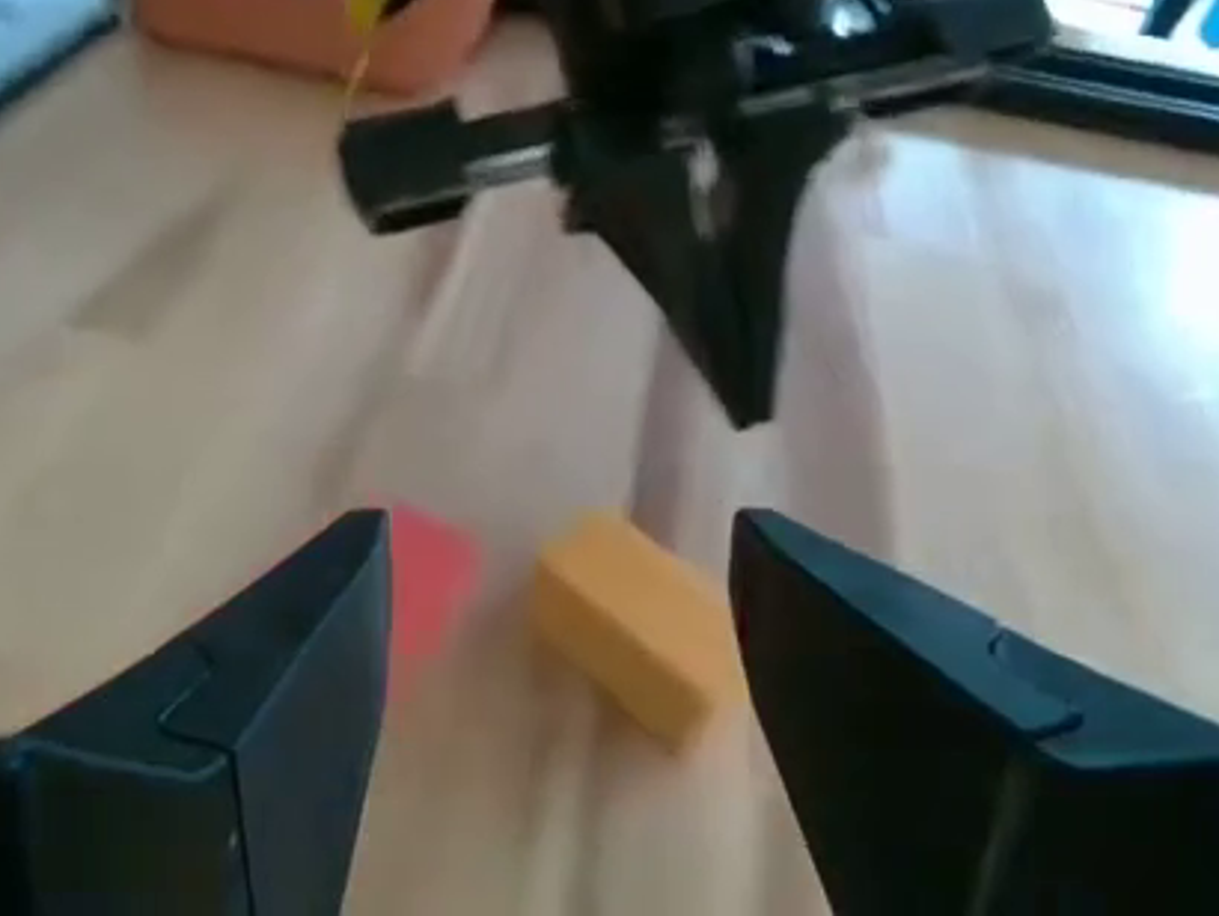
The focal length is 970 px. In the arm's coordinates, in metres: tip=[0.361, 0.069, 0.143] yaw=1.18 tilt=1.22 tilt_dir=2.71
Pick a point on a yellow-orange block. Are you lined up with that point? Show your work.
Yellow-orange block: at (625, 605)
Where the gripper would land if it went straight down: below the picture
Gap right in the picture ≈ 0.040 m
Gap up in the picture ≈ 0.084 m
Picture right, in the arm's axes = (cos(yaw), sin(yaw)) = (cos(1.18), sin(1.18)) = (0.381, 0.925)
Picture up, in the arm's axes = (-sin(yaw), cos(yaw)) = (-0.925, 0.381)
Move = gap right × picture right + gap up × picture up = 0.040 × (0.381, 0.925) + 0.084 × (-0.925, 0.381) = (-0.062, 0.069) m
New position = tip + move = (0.361, 0.069) + (-0.062, 0.069) = (0.299, 0.138) m
Length of the move = √((-0.062)² + 0.069²) = 0.093 m
Lined up (within 0.02 m)? 0.093 ≥ 0.02, so no
